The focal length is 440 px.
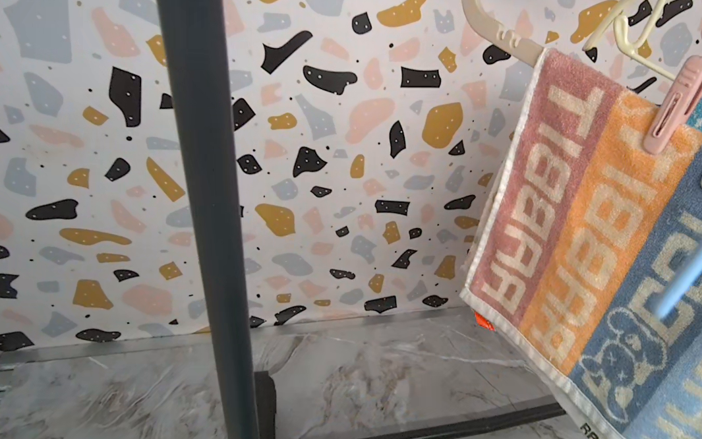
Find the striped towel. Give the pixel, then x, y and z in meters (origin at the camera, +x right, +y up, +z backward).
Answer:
(582,241), at (0.173, -0.016, -0.302)

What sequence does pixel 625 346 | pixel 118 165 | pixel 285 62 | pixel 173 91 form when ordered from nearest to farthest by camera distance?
1. pixel 173 91
2. pixel 625 346
3. pixel 285 62
4. pixel 118 165

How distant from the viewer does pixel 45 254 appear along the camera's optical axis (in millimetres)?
622

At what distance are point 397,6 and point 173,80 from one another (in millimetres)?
351

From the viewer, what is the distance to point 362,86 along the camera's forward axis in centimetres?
52.8

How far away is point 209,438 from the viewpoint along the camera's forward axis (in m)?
0.606

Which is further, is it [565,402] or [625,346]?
[565,402]

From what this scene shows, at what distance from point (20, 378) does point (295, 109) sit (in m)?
0.478

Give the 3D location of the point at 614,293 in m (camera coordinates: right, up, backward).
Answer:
(0.193, -0.052, -0.291)

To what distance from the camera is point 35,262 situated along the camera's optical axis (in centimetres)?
62.7

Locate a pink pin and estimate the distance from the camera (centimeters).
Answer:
(680, 97), 22.5 centimeters

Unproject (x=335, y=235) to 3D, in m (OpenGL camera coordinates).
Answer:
(-0.015, -0.023, -0.654)

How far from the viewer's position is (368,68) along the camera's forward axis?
0.517 metres

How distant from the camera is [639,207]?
0.856 ft

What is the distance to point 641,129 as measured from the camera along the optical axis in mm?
251

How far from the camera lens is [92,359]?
2.267 ft

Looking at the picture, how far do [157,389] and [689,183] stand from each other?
660 millimetres

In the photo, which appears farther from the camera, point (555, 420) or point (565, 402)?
point (555, 420)

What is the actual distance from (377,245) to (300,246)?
10.9 cm
